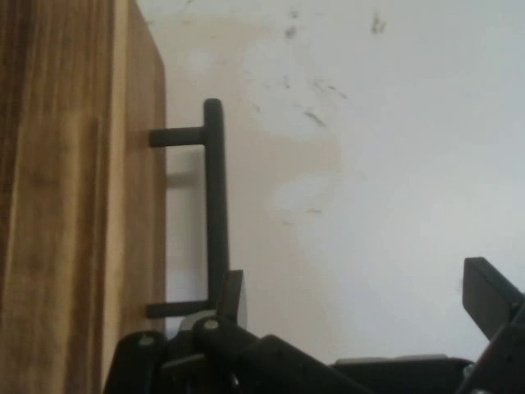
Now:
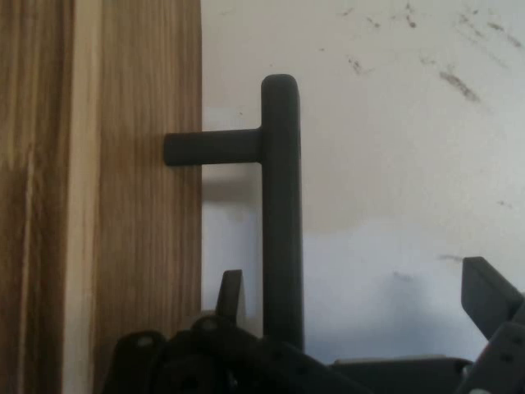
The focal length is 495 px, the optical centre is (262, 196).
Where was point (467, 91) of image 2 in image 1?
[319, 121]
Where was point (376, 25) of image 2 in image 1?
[268, 86]
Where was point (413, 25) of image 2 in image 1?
[288, 87]
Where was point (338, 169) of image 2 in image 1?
[248, 165]
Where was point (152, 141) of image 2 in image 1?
[144, 132]
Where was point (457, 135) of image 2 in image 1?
[314, 145]
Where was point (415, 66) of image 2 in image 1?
[290, 108]
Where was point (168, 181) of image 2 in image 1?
[150, 158]
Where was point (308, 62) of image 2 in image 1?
[229, 106]
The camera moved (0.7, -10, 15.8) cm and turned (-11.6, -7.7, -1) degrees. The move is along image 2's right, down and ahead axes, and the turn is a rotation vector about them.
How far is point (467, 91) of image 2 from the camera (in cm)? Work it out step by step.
Same point in image 1: (319, 121)
Lens distortion: small
Corrected for the turn = (319, 121) rotated by (11.6, 7.7, 1) degrees = (396, 12)
Parallax in y = 12 - 91 = -79 px
Pixels from centre = 12 - 196 = -184 px
Depth = (focal length * move down - pixels from centre * move ahead) / parallax = (495 * (-10) - (-184) * 15.8) / (-79) = (-4950 - (-2907.2)) / (-79) = -2042.8 / (-79) = 25.9 cm
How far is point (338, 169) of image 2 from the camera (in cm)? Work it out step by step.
Same point in image 1: (248, 165)
Lens distortion: small
Corrected for the turn = (248, 165) rotated by (11.6, 7.7, 1) degrees = (317, 61)
Parallax in y = 61 - 169 = -108 px
Pixels from centre = 61 - 196 = -135 px
Depth = (focal length * move down - pixels from centre * move ahead) / parallax = (495 * (-10) - (-135) * 15.8) / (-108) = (-4950 - (-2133)) / (-108) = -2817 / (-108) = 26.1 cm
